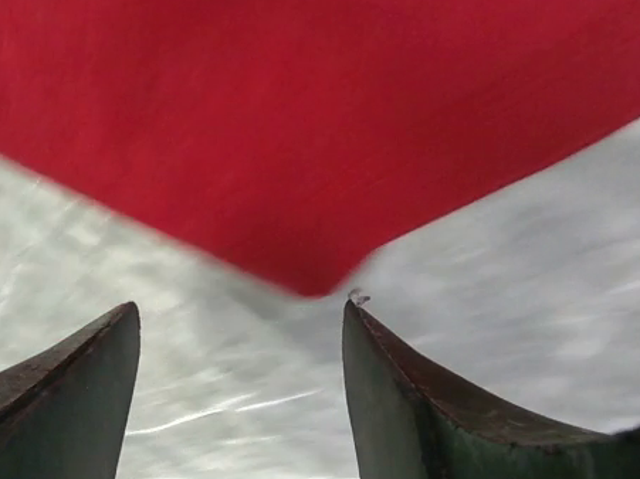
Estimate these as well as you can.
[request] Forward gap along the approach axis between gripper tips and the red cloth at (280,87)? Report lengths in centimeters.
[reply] Close to 4.2 centimeters.
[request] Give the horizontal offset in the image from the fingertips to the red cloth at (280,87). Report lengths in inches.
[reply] 0.4 inches right or so.
